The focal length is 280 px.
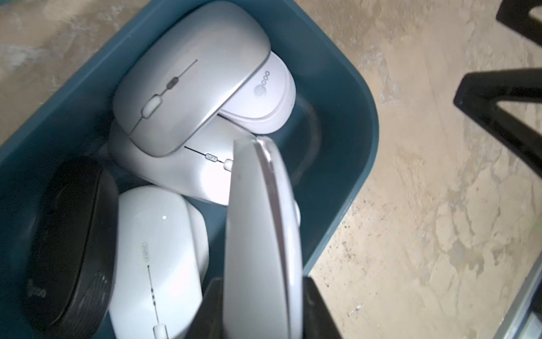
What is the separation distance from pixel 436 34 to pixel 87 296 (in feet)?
1.19

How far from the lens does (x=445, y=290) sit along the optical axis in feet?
0.97

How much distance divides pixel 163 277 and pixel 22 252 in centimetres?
9.1

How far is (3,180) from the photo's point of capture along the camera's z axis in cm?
13.5

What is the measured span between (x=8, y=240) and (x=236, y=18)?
190mm

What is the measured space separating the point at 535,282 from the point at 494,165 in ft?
0.43

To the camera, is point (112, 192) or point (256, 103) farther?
point (256, 103)

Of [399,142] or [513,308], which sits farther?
[513,308]

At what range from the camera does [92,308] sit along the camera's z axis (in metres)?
0.15

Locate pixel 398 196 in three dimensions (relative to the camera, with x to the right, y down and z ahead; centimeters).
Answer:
(12.2, 2.3, 27.4)

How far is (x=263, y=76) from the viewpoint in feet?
0.60

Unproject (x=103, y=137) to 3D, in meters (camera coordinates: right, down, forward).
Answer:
(-0.117, -0.022, 0.188)

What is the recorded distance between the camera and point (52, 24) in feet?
0.57

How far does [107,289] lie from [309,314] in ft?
0.41

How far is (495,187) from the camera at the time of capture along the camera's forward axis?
316 millimetres

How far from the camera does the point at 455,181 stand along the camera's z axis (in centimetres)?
29.8

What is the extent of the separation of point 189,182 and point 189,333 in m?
0.12

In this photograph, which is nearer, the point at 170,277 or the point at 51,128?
the point at 51,128

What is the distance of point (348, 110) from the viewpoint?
20.6 cm

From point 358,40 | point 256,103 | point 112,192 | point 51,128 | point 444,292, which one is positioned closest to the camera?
point 51,128

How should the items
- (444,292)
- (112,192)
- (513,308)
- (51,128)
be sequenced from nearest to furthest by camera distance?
1. (51,128)
2. (112,192)
3. (444,292)
4. (513,308)

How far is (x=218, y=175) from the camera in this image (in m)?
0.19

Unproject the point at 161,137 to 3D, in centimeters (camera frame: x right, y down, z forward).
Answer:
(-6.5, -1.9, 16.2)
